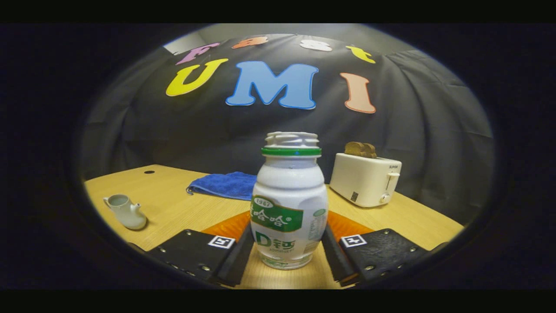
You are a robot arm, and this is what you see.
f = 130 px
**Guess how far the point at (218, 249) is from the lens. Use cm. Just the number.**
5.8

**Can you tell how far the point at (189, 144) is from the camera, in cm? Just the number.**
47.2

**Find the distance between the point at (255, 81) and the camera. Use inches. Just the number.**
15.9

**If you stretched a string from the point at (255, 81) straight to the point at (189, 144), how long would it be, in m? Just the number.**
0.410

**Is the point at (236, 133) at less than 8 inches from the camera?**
No

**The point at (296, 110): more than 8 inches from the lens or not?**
Yes

